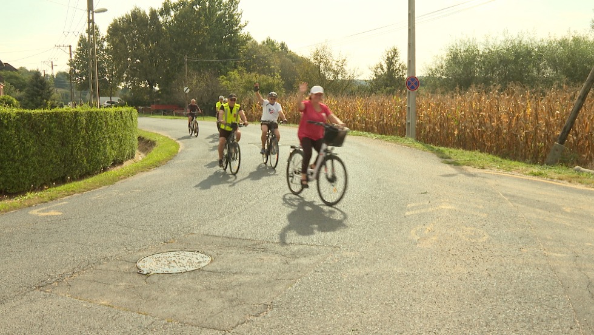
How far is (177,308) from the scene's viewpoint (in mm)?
4336

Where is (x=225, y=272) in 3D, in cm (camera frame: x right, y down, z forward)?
(-73, 107, 521)

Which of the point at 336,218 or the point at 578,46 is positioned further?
the point at 578,46

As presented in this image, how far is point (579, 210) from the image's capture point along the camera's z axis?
819 centimetres

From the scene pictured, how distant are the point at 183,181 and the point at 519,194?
7.03m

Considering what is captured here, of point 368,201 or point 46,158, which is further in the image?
point 46,158

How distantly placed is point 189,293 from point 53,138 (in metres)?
9.54

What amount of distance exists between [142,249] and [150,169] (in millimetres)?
8744

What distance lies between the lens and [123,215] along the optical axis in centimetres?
813

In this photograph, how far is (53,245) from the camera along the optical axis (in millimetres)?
6395

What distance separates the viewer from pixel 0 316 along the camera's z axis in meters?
4.27

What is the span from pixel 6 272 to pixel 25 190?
7.40m

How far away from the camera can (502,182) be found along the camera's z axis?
1095 centimetres

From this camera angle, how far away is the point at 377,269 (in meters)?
5.23

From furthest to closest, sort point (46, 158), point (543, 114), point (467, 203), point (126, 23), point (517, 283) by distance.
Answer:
point (126, 23) → point (543, 114) → point (46, 158) → point (467, 203) → point (517, 283)

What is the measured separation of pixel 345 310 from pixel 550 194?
270 inches

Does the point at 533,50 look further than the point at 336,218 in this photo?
Yes

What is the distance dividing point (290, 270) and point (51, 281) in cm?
238

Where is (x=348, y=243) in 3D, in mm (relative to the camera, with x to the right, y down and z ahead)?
(623, 918, 6207)

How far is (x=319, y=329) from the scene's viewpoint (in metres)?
3.91

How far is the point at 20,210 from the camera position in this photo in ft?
29.5

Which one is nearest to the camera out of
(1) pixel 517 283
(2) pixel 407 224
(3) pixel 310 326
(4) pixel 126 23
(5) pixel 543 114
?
(3) pixel 310 326

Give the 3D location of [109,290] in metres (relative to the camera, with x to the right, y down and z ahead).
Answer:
(-1.76, 1.15, 4.79)
